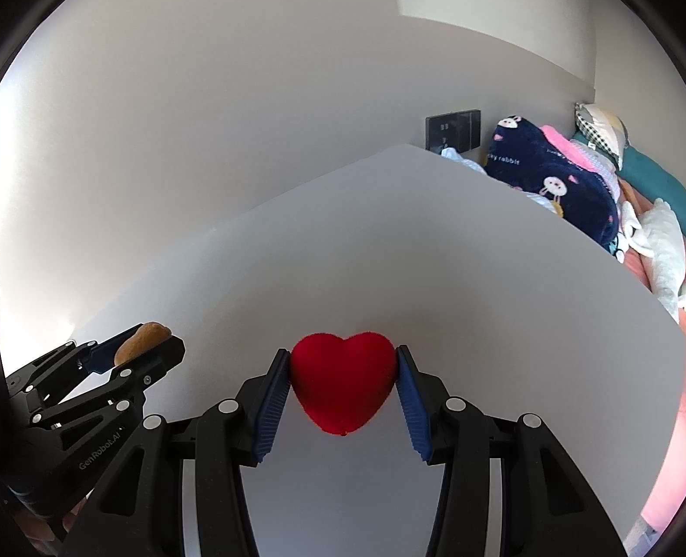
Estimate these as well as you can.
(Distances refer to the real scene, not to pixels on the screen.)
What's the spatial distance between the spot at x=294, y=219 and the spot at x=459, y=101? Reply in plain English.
Measured in 3D, the distance from the spot at x=294, y=219 to the spot at x=459, y=101 is 386 mm.
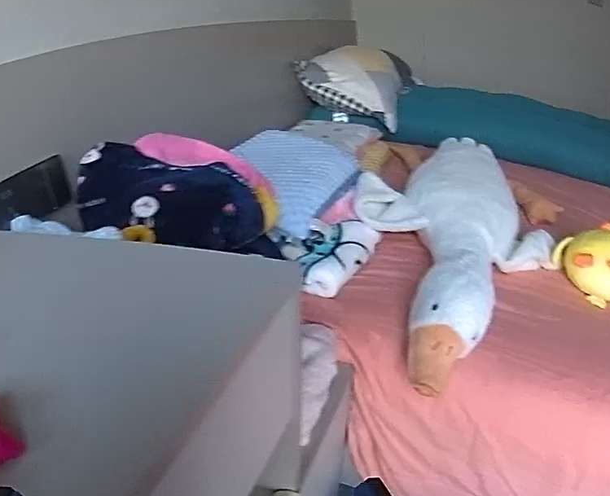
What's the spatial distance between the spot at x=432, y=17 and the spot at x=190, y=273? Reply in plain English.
Measured in 3D, the distance from the spot at x=432, y=17 to the spot at x=190, y=273 is 2670 mm.
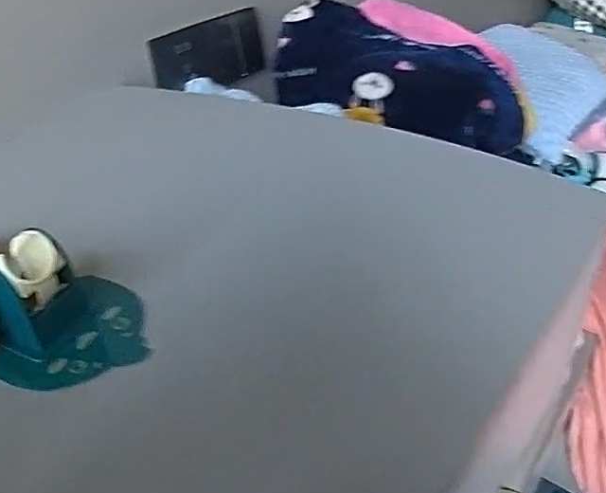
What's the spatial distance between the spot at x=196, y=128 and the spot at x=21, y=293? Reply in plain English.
Measured in 3D, the distance from the spot at x=196, y=128 to the spot at x=21, y=293 is 253 mm.
